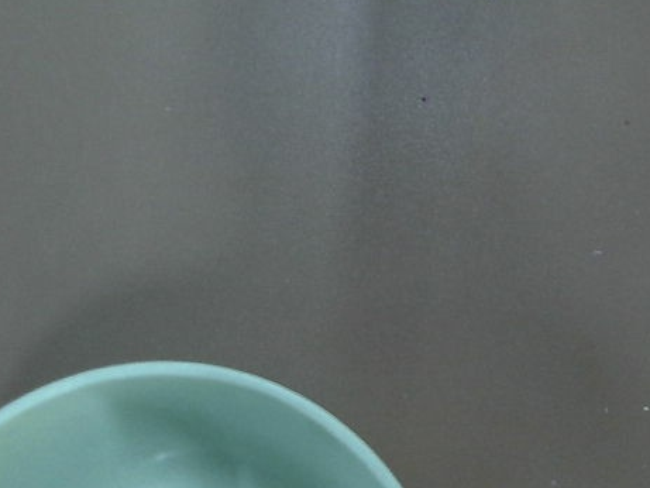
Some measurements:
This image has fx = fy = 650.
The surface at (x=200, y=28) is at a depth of 228 millimetres.
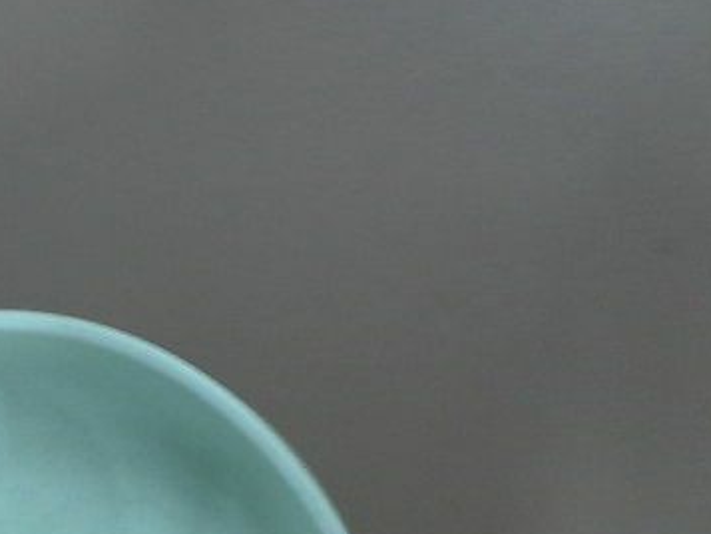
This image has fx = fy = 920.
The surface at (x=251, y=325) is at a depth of 314 millimetres.
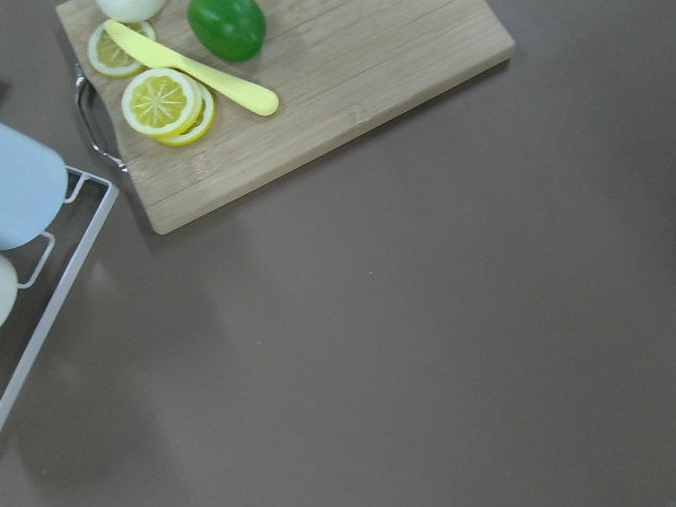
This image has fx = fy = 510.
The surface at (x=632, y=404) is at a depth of 363 millimetres.
